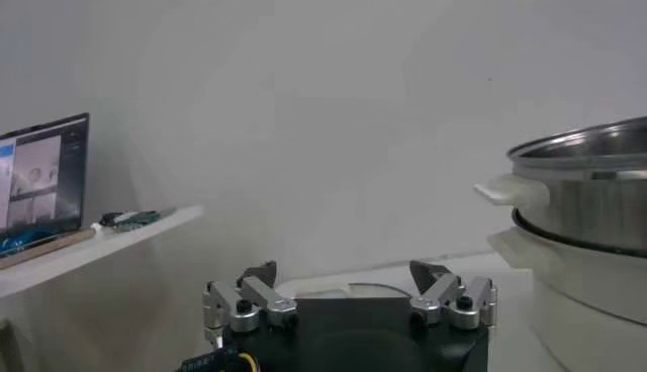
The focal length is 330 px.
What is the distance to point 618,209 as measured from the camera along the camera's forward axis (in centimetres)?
23.6

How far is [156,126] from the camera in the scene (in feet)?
2.458

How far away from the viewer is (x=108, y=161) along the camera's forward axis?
0.789 m

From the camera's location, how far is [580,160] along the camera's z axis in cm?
24.9

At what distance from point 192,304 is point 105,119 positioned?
19.12 inches

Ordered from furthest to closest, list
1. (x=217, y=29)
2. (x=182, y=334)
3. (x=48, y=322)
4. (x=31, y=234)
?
(x=48, y=322), (x=182, y=334), (x=217, y=29), (x=31, y=234)

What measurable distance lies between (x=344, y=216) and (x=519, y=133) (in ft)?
1.204

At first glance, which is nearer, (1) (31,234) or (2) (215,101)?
(1) (31,234)

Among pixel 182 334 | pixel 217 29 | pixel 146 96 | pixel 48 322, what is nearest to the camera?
pixel 217 29

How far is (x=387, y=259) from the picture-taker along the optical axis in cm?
69.7

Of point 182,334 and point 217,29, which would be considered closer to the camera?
point 217,29

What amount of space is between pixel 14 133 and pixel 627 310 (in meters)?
1.118

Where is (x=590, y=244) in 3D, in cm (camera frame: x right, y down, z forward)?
(20.9, 4.3, 25.9)

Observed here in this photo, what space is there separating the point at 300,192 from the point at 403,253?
9.84 inches

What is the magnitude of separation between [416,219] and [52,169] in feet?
2.587

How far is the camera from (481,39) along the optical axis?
1.940ft

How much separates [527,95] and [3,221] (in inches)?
43.17

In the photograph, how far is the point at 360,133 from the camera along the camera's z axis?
26.12 inches

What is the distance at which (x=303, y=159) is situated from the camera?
695 millimetres

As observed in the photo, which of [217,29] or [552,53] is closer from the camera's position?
[552,53]

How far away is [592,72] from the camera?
0.567 meters

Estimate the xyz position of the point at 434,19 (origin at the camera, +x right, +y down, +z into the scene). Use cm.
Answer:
(19.6, -30.9, 60.1)

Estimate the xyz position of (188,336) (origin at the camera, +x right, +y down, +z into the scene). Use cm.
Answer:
(-34.6, 36.8, 82.7)
